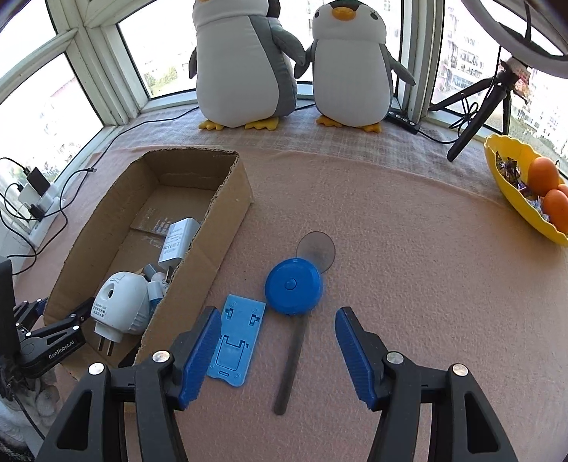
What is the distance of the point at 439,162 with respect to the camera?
0.282 metres

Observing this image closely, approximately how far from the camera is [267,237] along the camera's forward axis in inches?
9.42

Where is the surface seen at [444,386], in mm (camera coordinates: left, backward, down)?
(-58, -54, 53)

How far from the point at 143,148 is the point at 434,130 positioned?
55.2cm

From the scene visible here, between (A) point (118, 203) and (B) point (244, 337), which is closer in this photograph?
(B) point (244, 337)

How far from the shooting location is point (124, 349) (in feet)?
0.582

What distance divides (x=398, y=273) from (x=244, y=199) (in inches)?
6.73

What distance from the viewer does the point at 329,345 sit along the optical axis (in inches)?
6.82

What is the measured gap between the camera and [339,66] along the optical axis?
0.262 meters

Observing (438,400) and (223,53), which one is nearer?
(438,400)

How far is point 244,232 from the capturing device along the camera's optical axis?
0.246 m

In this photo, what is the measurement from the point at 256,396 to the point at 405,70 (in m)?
0.426

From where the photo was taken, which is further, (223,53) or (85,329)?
(223,53)

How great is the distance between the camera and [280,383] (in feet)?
0.521

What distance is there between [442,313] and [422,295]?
0.029 m

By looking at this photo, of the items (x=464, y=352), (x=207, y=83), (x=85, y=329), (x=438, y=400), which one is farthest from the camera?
(x=207, y=83)

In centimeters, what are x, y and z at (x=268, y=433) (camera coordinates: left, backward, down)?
(1.1, -13.4, 16.0)

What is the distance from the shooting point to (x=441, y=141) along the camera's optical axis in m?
0.303

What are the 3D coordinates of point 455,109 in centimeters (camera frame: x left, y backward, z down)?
(-32.9, -31.7, -24.0)

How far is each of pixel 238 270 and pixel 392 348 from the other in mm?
159

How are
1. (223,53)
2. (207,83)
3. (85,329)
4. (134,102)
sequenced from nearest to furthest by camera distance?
(85,329) < (223,53) < (207,83) < (134,102)

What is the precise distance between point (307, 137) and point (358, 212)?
0.519ft

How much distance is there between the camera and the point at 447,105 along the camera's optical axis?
29.5cm
